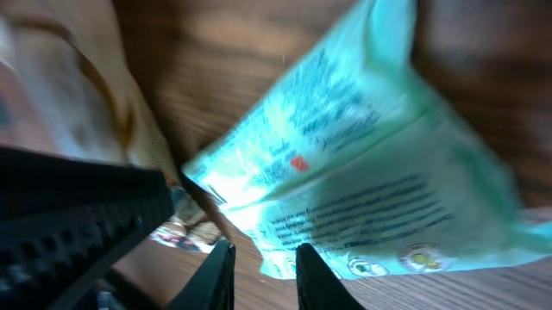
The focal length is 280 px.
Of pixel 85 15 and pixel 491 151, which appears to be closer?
pixel 491 151

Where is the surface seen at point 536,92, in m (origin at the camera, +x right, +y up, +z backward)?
(0.064, 0.015, -0.067)

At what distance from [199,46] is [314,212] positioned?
0.278ft

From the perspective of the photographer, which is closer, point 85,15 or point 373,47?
point 373,47

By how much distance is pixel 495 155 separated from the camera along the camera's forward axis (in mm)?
78

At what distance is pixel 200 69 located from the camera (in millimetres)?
127

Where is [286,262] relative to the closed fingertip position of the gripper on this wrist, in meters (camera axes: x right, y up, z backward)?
(0.006, -0.012, -0.025)

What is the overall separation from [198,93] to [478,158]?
114mm

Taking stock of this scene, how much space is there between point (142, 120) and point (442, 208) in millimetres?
145

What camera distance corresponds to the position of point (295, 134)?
86 millimetres

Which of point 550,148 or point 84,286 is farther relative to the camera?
point 84,286

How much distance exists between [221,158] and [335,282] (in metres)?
0.064

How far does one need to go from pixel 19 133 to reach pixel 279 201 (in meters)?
0.433

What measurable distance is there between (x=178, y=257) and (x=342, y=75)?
23.8 centimetres

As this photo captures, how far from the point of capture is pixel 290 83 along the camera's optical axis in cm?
7.9

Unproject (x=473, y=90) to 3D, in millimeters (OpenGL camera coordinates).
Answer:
(54, 17, -74)

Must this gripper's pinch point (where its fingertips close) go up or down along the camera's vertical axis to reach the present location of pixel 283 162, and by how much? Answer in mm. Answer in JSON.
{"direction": "up", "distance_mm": 32}

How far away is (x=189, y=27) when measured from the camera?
0.391ft

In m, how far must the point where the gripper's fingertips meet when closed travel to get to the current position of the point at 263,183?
0.026

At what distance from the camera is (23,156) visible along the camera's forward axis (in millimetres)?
88

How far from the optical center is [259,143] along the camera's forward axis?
95 millimetres

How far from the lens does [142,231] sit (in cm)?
11.0

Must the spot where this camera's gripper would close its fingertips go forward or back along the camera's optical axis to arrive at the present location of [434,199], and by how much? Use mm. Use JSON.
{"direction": "back", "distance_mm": 18}

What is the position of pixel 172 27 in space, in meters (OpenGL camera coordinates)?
(-0.045, 0.057, -0.125)

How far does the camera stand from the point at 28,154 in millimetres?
90
